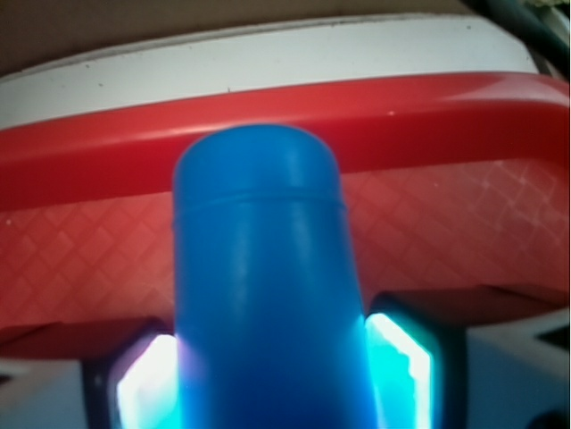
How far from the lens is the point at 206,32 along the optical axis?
4.12 inches

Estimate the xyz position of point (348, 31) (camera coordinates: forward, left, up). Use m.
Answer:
(0.105, -0.029, 0.069)

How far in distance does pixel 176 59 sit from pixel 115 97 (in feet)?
0.085

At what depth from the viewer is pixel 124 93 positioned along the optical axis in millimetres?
103

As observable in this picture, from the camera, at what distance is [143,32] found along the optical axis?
10.2cm

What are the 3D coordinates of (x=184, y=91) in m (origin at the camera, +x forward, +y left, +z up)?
(0.102, 0.031, 0.045)

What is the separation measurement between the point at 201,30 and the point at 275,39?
2.7 centimetres

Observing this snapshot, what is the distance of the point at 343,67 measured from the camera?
0.102 meters

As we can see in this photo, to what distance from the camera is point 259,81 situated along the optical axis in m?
0.102

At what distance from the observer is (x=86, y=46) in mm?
102

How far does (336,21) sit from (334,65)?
0.064 feet

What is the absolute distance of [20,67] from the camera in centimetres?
10.4

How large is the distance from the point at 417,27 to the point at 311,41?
4.2 cm

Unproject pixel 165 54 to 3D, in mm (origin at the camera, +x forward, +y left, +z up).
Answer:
(106, 39, 61)

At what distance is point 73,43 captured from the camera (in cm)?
10.1

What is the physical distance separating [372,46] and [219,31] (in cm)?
5.6

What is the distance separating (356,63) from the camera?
0.336 feet
